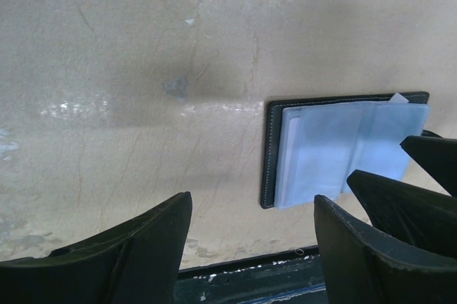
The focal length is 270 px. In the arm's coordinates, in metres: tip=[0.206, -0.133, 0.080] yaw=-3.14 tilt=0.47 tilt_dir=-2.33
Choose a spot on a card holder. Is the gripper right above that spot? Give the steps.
Card holder: at (332, 135)
Where the gripper would land: (223, 142)
Error right in the image ≈ 0.089 m
Error up in the image ≈ -0.002 m
Image right, in the arm's axes = (cos(yaw), sin(yaw)) = (cos(-3.14), sin(-3.14)) = (-1.000, -0.002)
Image up, in the arm's axes = (-sin(yaw), cos(yaw)) = (0.002, -1.000)
Move = error right × image right + error up × image up = 0.089 × (-1.000, -0.002) + (-0.002) × (0.002, -1.000) = (-0.089, 0.002) m
Target = tip + move = (0.206, -0.133) + (-0.089, 0.002) = (0.117, -0.131) m
Distance to move = √((-0.089)² + 0.002²) = 0.089 m
Lined up (within 0.02 m)? 0.089 ≥ 0.02, so no
